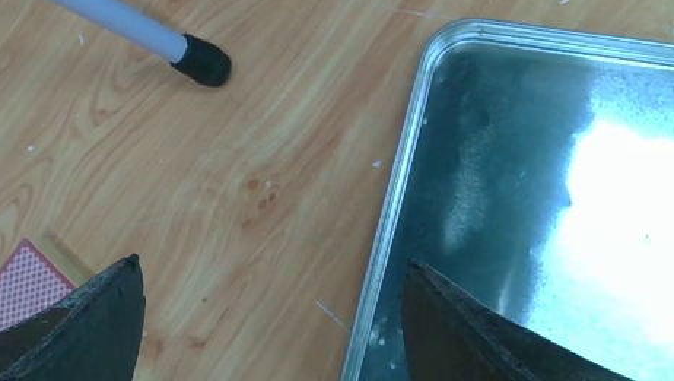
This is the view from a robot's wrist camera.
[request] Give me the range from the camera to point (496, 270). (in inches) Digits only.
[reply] 10.5
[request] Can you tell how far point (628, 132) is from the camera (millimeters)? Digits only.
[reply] 268
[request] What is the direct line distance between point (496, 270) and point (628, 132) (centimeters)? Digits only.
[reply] 7.7
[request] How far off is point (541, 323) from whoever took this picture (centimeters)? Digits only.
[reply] 26.1
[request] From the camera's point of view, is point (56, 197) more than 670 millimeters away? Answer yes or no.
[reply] no
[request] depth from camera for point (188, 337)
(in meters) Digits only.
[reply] 0.287
